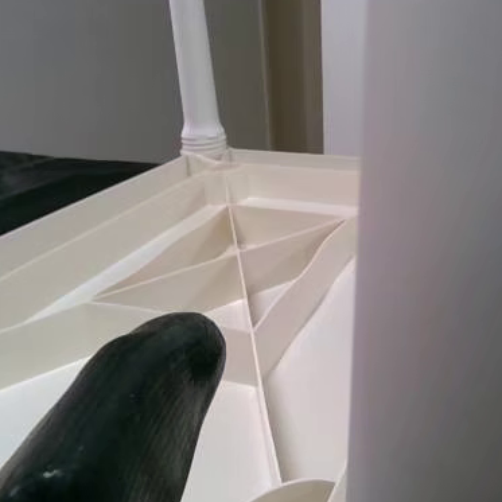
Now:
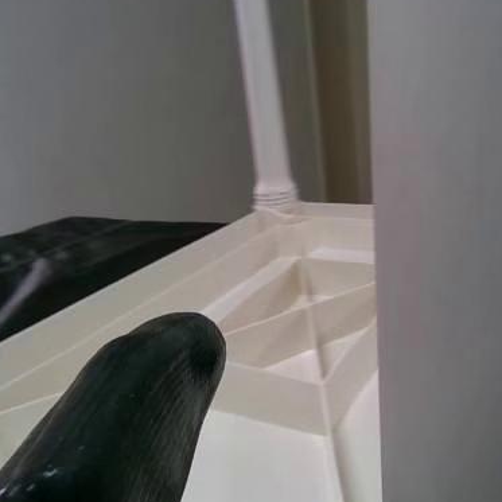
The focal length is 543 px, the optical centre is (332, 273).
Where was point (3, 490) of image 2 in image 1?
on the gripper
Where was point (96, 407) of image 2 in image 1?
on the gripper
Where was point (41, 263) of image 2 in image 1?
out of view
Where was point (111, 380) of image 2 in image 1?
on the gripper
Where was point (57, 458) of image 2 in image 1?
on the gripper
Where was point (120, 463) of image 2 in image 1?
on the gripper
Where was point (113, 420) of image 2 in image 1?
on the gripper
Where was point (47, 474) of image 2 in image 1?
on the gripper
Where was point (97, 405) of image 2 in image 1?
on the gripper
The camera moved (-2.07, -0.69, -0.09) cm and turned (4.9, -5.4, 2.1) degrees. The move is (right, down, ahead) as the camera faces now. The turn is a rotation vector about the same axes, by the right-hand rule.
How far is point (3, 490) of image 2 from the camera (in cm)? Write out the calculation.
Match in image 1: it moves with the camera, so can't triangulate
Depth ≈ 5.8 cm
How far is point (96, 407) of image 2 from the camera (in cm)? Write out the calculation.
Match in image 1: it moves with the camera, so can't triangulate
Depth ≈ 6.5 cm
